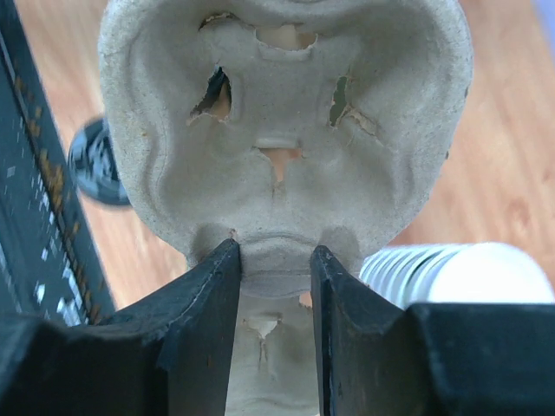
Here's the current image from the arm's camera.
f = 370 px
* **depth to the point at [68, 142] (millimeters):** 454
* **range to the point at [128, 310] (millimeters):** 83
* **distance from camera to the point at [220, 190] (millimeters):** 144
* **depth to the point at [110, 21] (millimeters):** 93
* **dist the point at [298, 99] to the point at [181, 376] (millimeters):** 102
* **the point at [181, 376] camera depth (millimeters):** 77
